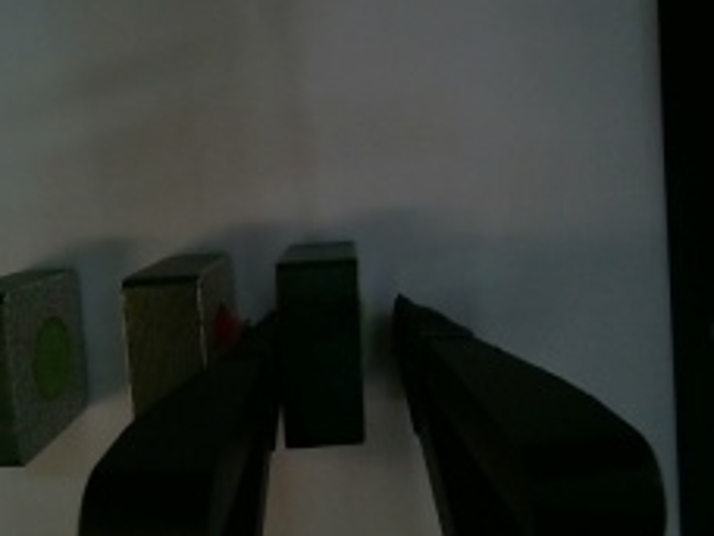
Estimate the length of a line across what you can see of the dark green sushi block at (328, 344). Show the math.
True span ≈ 1.9 cm
Edges: (281, 346), (357, 343)
Span in the image = √((357 - 281)² + (346 - 343)²) = 76 px
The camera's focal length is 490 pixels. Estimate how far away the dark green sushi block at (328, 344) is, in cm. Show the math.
Distance from the camera = focal length × true span / span in the image = 490 × 1.9 / 76 = 12.2 cm
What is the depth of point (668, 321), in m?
0.155
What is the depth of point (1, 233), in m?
0.165
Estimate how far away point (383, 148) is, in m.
0.155
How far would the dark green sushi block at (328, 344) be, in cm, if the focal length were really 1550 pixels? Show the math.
Distance from the camera = focal length × true span / span in the image = 1550 × 1.9 / 76 = 38.8 cm
